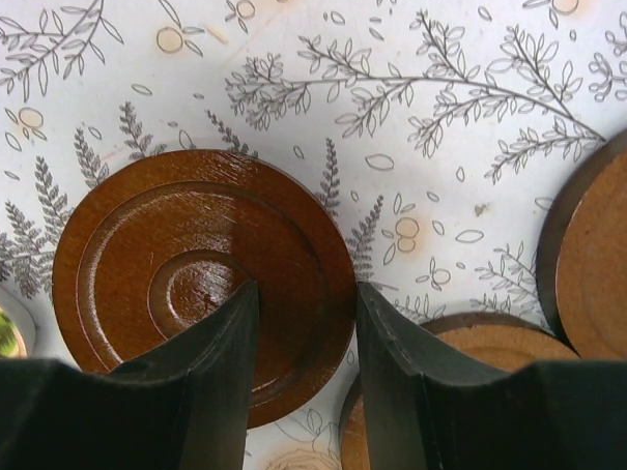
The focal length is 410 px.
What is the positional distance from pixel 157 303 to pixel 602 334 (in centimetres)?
17.0

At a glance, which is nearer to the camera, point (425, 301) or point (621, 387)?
point (621, 387)

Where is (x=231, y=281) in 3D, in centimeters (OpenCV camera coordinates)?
(-3.0, 1.7, 14.7)

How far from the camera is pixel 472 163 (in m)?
0.15

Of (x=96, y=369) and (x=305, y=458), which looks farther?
(x=305, y=458)

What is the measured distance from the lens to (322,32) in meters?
0.14

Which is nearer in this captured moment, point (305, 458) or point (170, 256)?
point (170, 256)

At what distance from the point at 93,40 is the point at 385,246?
0.12 meters

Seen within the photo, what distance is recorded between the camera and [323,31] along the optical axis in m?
0.14

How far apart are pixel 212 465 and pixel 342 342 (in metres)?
0.08

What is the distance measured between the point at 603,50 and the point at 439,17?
5.9 centimetres

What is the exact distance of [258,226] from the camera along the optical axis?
0.14 metres

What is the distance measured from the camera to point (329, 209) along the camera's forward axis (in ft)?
0.49

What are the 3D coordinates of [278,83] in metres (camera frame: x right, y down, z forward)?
(-0.012, -0.052, 0.140)

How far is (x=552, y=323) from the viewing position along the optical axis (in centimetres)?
15.9

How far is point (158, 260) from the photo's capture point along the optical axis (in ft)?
0.47

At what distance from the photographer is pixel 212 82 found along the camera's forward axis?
140 millimetres

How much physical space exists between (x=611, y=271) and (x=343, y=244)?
10.1 centimetres

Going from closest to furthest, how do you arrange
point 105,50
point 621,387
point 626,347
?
point 621,387
point 105,50
point 626,347

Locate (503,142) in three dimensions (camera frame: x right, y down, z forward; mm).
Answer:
(69, -34, 147)

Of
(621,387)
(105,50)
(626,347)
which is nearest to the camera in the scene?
(621,387)

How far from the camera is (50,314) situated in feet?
0.51

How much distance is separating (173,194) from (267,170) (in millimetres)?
33
